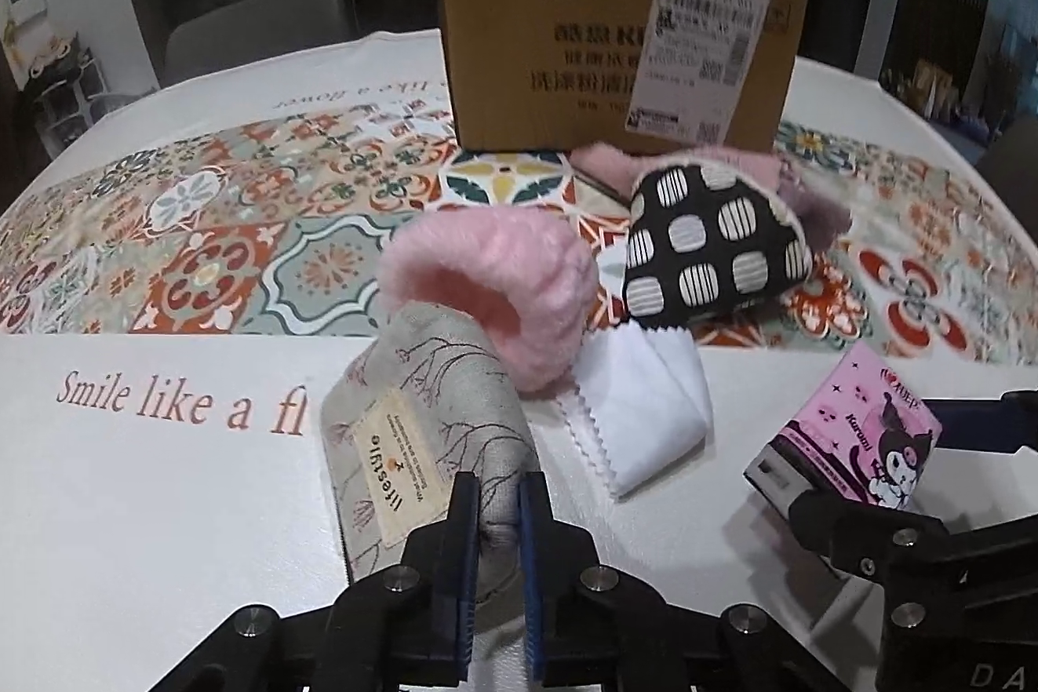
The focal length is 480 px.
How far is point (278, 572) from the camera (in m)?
0.155
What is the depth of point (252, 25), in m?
0.581
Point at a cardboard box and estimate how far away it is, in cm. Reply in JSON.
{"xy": [532, 9], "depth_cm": 22.6}
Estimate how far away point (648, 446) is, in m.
0.164
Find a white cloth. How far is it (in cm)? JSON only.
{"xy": [636, 406], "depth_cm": 17.1}
